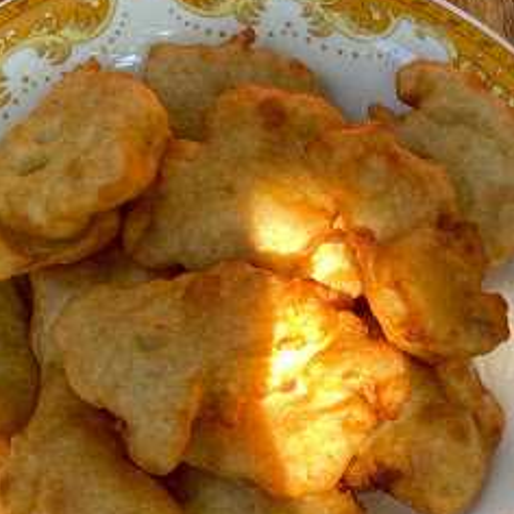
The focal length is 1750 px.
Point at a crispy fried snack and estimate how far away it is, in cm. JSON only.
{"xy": [225, 362], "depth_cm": 49.3}
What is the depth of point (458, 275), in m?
0.503
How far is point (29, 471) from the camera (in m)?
0.489
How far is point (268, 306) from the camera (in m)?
0.490
